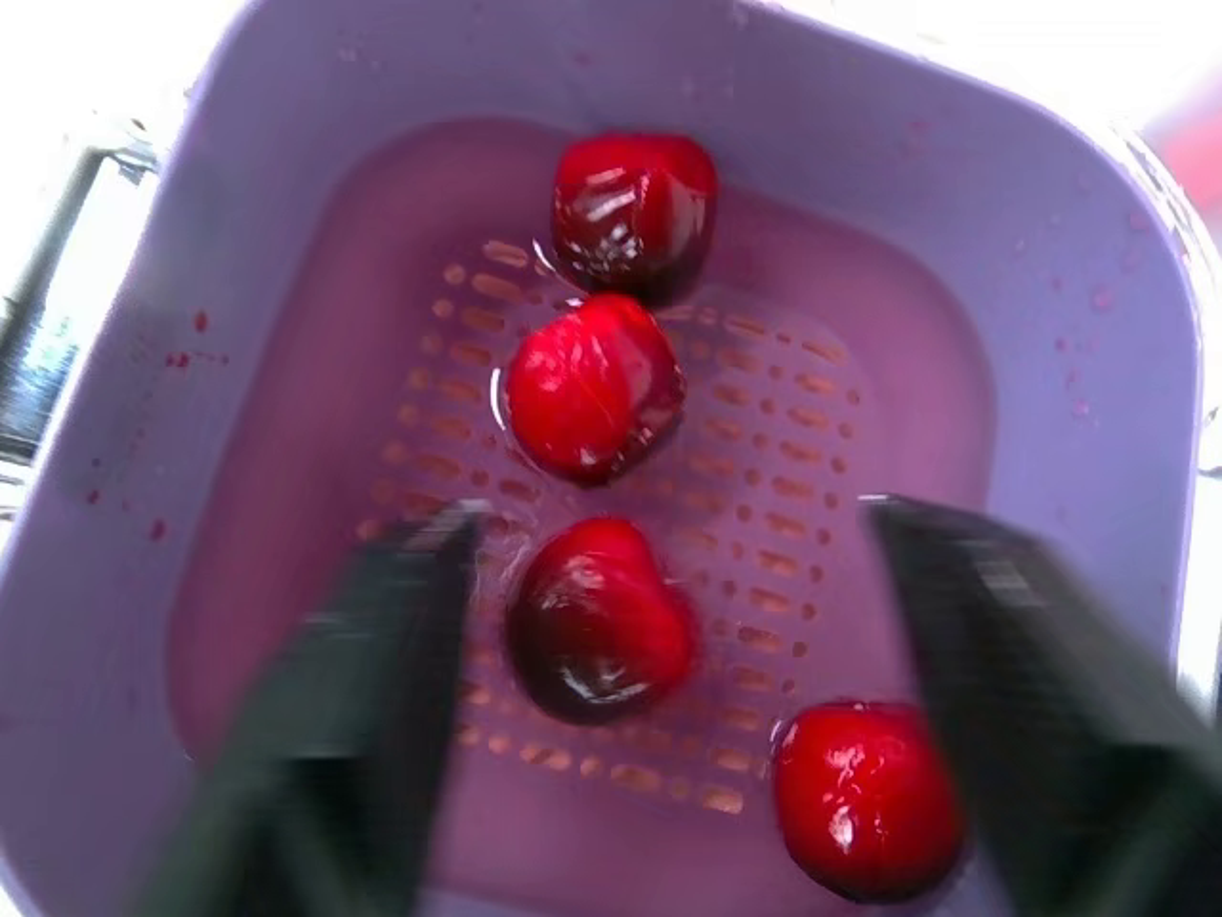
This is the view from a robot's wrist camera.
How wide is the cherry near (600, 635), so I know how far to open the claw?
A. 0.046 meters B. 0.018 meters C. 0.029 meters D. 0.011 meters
C.
